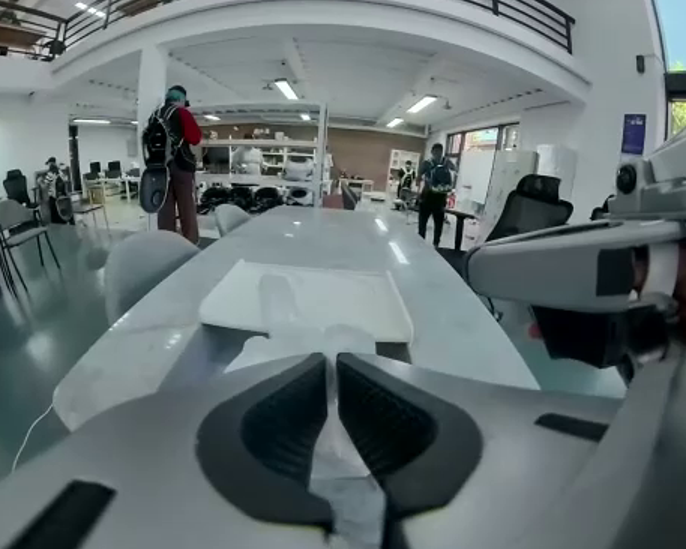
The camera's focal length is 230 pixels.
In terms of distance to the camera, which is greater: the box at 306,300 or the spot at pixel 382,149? It's the spot at pixel 382,149.
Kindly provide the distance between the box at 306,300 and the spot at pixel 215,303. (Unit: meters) Approximately 0.114 m.
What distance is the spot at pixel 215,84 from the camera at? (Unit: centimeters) That's 315.2 cm.
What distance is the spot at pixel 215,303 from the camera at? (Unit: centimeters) Looks like 25.1 cm.
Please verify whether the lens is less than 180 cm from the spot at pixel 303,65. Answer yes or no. no
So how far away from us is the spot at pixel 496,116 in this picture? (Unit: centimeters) Depth: 343.8 cm.
